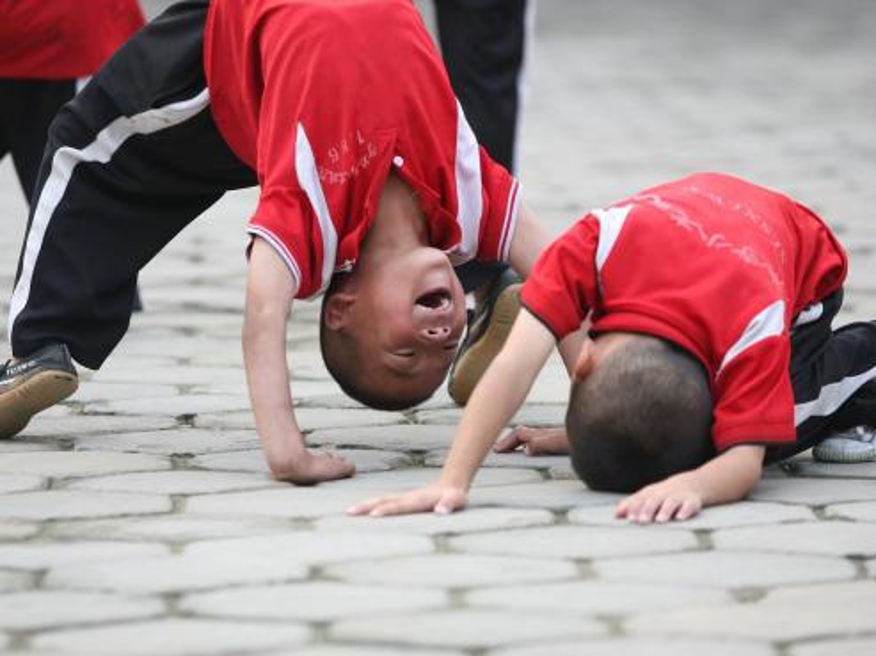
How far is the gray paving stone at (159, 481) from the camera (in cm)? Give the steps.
Opposite edges: (73, 482), (272, 482)
Actual span ≈ 35.6 cm
Span in the image = 272 - 73 = 199 px
Focal length ≈ 4620 px
Distance = focal length * actual span / span in the image = 4620 * 35.6 / 199 = 826.5 cm
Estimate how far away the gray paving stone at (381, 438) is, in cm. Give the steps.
Opposite edges: (310, 437), (452, 437)
Actual span ≈ 28.1 cm
Span in the image = 452 - 310 = 142 px
Distance = focal length * actual span / span in the image = 4620 * 28.1 / 142 = 914.2 cm
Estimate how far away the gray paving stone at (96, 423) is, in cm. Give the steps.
Opposite edges: (30, 421), (176, 420)
Actual span ≈ 29.7 cm
Span in the image = sqrt((176 - 30)^2 + (421 - 420)^2) = 146 px
Distance = focal length * actual span / span in the image = 4620 * 29.7 / 146 = 939.8 cm
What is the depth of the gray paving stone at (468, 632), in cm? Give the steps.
Opposite edges: (331, 629), (605, 629)
Actual span ≈ 37.9 cm
Span in the image = 605 - 331 = 274 px
Distance = focal length * actual span / span in the image = 4620 * 37.9 / 274 = 639.0 cm
